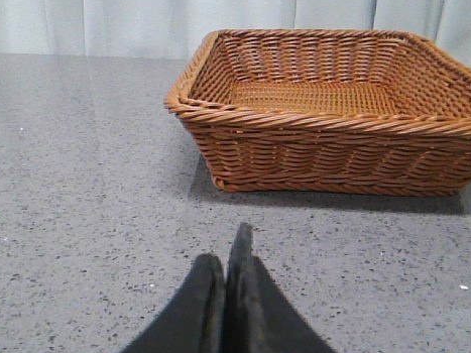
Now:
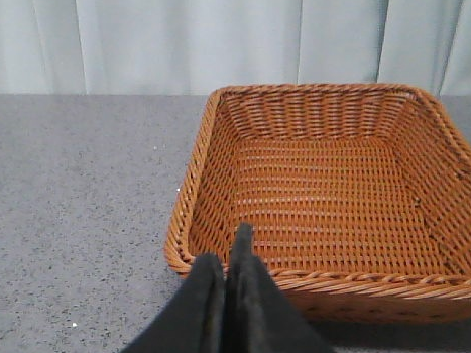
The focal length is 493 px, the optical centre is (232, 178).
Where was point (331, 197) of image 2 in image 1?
hidden
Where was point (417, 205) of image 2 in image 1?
hidden
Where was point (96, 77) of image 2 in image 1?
[97, 39]
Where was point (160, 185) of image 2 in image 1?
[157, 110]
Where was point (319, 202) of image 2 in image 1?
hidden
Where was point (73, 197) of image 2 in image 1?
[70, 115]
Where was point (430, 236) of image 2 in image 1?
hidden
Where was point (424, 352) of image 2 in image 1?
[416, 213]
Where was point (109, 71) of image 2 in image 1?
[110, 33]
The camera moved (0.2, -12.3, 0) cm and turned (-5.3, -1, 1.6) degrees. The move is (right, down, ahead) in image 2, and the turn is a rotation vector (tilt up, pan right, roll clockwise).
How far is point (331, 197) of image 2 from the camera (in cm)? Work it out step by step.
Same point in image 1: hidden, so can't triangulate
Estimated depth ≈ 46.7 cm
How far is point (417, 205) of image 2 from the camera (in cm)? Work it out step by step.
Same point in image 1: hidden, so can't triangulate
Estimated depth ≈ 45.1 cm
